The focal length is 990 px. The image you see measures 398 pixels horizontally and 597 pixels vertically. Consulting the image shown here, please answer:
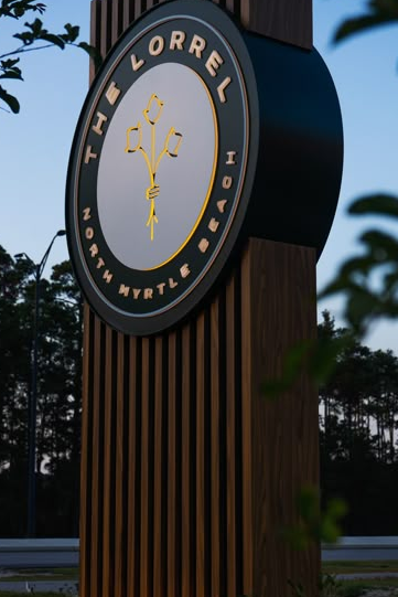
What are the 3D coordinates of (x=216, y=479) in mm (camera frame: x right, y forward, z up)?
(118, 6646, -1207)

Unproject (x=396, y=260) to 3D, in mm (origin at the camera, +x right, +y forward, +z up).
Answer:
(205, 1034, 39)

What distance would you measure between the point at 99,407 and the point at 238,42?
312 centimetres

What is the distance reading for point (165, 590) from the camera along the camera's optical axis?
6976 mm

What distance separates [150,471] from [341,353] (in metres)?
6.46

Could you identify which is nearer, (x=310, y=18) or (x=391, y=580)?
(x=310, y=18)

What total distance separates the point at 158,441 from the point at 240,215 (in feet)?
6.01

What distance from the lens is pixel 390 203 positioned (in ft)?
3.36

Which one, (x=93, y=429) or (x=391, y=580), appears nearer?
(x=93, y=429)

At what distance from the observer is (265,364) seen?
6547 mm

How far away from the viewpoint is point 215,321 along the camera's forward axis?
6.89m

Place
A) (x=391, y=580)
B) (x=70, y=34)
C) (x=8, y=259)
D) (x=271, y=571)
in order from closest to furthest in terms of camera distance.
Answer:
(x=70, y=34)
(x=271, y=571)
(x=391, y=580)
(x=8, y=259)

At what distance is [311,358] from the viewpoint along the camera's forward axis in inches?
38.0

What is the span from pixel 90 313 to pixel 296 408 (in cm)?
242

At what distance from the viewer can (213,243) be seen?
683 centimetres

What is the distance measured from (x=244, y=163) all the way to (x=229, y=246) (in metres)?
0.56

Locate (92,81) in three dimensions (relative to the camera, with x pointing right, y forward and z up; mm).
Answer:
(-934, 8655, 1897)

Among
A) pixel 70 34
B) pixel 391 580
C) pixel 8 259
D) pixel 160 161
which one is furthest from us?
pixel 8 259

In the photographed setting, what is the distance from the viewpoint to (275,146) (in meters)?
6.63

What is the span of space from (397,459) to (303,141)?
48.8m

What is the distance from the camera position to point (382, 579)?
15825 mm

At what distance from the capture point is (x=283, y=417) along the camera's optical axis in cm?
653

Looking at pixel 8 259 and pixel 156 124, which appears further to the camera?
pixel 8 259
